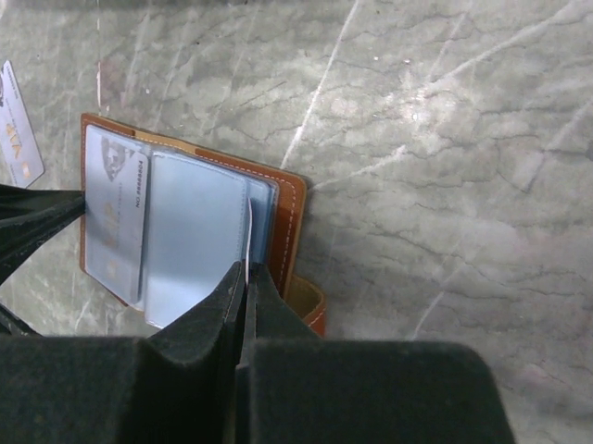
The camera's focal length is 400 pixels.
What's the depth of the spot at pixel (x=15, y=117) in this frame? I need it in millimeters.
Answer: 278 millimeters
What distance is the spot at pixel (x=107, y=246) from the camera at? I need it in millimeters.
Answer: 225 millimeters
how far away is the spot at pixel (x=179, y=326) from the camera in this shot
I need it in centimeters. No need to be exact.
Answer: 8 centimeters
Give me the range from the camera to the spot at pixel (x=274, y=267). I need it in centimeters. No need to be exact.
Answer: 17 centimeters
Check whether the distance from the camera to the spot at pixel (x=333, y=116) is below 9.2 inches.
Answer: Yes
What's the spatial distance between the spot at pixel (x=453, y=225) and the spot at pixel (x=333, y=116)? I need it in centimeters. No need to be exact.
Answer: 6 centimeters
